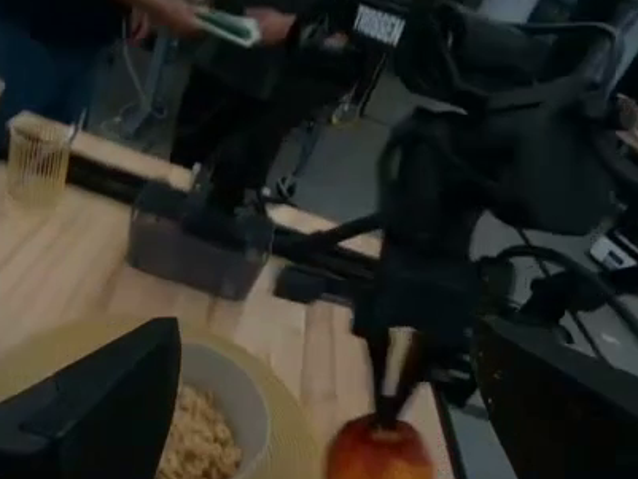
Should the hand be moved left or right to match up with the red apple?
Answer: right
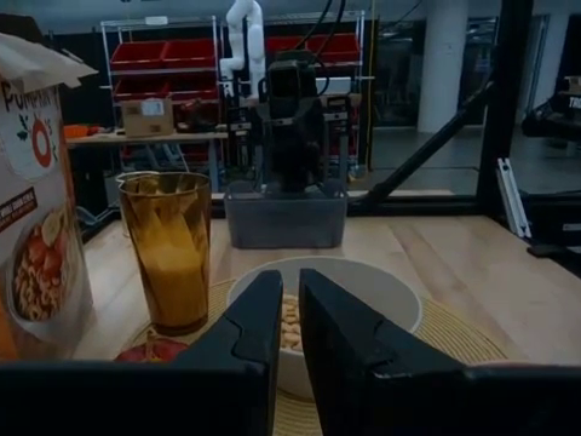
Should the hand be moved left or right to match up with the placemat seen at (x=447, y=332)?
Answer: right
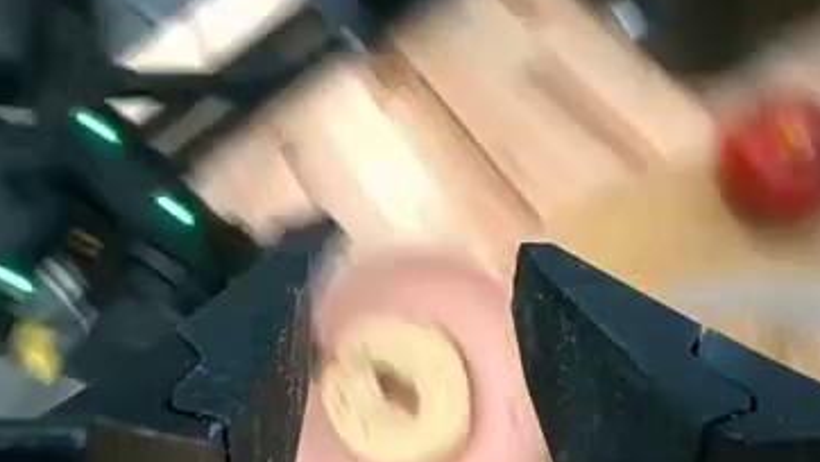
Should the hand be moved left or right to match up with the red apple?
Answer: right
